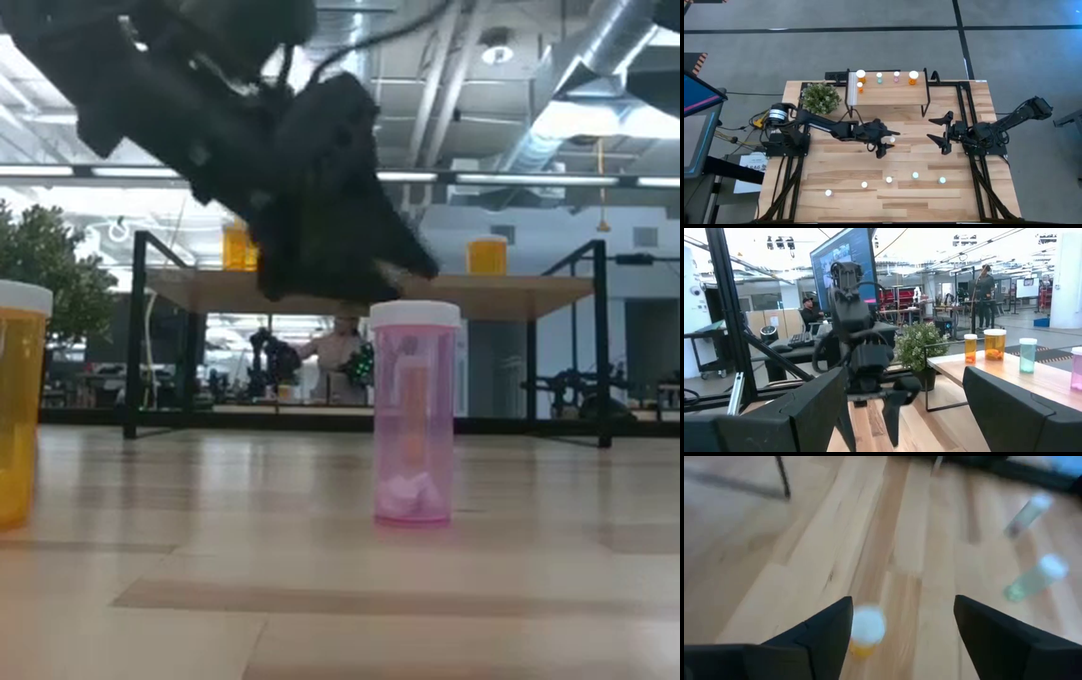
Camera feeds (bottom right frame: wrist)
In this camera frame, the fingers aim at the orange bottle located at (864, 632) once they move down.
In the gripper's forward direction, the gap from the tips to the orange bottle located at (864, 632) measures 16 millimetres.
